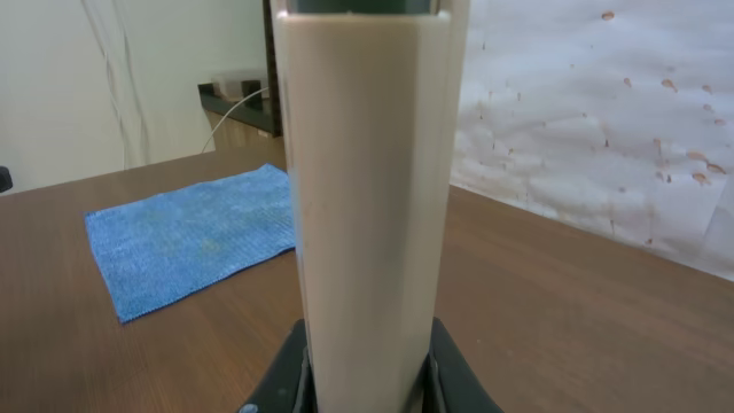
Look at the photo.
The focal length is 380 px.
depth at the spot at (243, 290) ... 0.392 m
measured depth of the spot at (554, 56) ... 0.464 m
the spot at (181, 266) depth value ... 0.432 m
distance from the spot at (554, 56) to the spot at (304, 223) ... 0.509 m
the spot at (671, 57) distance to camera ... 0.379 m
